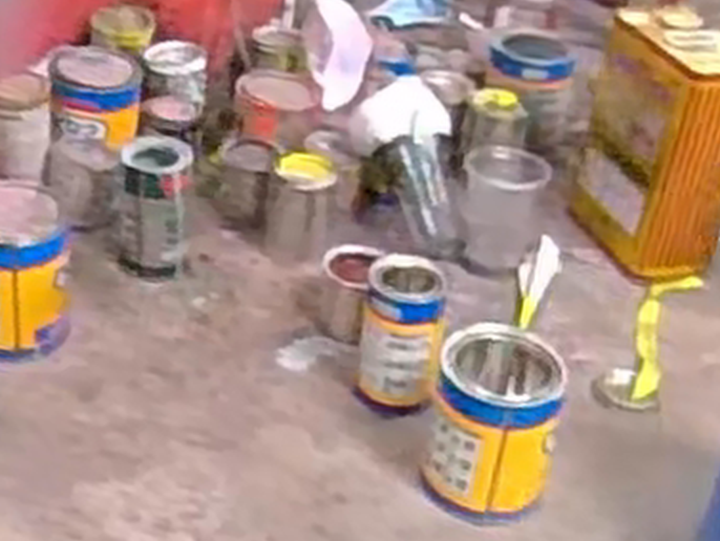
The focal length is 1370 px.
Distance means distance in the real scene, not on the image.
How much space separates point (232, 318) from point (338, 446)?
204 mm

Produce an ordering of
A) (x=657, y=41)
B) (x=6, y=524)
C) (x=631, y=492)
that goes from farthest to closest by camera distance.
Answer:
1. (x=657, y=41)
2. (x=631, y=492)
3. (x=6, y=524)

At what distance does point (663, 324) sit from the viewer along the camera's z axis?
1390mm

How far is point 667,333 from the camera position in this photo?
1.381 meters

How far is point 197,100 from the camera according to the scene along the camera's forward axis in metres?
1.528

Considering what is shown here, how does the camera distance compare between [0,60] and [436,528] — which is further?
[0,60]

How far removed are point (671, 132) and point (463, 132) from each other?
0.690ft

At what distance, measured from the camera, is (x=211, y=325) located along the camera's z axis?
1.324 metres

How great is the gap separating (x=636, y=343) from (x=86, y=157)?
587mm

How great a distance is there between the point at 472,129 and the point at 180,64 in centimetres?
35.0

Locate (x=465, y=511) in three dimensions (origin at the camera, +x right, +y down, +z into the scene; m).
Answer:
(0.086, 0.198, 1.138)

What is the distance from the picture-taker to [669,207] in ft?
4.707

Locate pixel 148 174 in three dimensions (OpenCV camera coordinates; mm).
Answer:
(-204, -92, 1303)

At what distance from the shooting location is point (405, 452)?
1197 millimetres

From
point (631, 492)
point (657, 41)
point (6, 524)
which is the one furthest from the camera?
point (657, 41)

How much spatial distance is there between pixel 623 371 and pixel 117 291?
49.6cm

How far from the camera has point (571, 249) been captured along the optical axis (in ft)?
4.901

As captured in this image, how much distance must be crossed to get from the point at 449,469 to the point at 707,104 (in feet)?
1.644

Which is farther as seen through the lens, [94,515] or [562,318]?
[562,318]

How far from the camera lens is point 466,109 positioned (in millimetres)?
1502

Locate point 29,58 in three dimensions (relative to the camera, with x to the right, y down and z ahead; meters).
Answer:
(-0.356, -0.229, 1.449)

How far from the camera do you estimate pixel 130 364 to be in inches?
49.36

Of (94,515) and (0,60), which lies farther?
(0,60)
